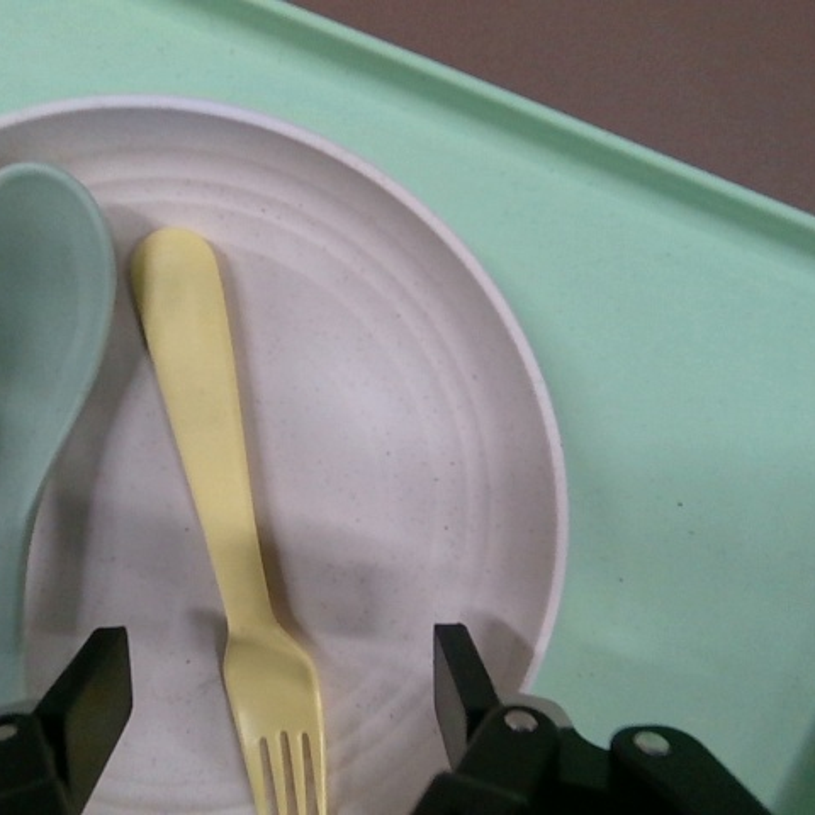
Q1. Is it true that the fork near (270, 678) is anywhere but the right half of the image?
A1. Yes

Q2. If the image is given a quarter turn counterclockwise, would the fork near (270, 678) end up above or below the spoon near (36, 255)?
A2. Above

